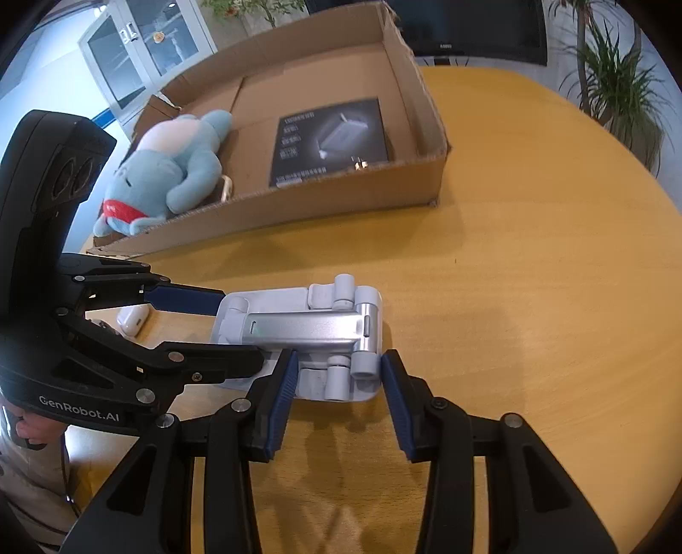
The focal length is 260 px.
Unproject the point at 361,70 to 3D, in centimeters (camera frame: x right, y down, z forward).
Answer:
(3.1, -28.8, 26.8)

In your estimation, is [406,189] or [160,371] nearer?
[160,371]

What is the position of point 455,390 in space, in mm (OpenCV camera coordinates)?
(66, 60, 127)

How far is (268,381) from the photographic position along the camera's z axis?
0.092m

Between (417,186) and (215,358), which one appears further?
(417,186)

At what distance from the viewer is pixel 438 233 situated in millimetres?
189

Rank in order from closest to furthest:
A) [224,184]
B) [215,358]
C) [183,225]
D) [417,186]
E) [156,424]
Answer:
1. [156,424]
2. [215,358]
3. [417,186]
4. [183,225]
5. [224,184]

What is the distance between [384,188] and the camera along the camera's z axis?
0.172 metres

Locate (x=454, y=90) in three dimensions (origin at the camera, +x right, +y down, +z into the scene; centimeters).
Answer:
(23.1, -38.2, 37.9)

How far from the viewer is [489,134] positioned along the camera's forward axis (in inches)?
10.20

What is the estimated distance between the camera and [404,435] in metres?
0.070

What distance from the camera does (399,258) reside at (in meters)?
0.185

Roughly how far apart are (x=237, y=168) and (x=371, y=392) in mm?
286

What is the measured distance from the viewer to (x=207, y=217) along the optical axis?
19.1 centimetres

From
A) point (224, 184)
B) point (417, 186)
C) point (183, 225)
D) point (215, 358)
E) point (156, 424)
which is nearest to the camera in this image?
point (156, 424)

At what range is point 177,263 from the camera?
0.849ft

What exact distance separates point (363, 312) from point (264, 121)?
301 mm

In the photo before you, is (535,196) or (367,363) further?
(535,196)

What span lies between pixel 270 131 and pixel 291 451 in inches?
13.02

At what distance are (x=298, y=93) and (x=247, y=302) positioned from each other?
302mm

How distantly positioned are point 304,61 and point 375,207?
0.320 metres

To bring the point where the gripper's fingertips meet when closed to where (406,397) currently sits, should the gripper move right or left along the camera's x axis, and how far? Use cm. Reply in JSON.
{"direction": "right", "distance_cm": 2.2}

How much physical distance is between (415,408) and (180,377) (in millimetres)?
83

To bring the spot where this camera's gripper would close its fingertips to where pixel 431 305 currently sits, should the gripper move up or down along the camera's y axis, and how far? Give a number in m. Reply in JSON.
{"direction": "up", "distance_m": 0.022}

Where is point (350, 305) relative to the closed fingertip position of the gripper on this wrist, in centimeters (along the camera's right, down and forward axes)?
(0.5, -2.5, -0.2)

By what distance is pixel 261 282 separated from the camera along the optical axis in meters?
0.206

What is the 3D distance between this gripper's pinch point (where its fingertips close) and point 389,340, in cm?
3.9
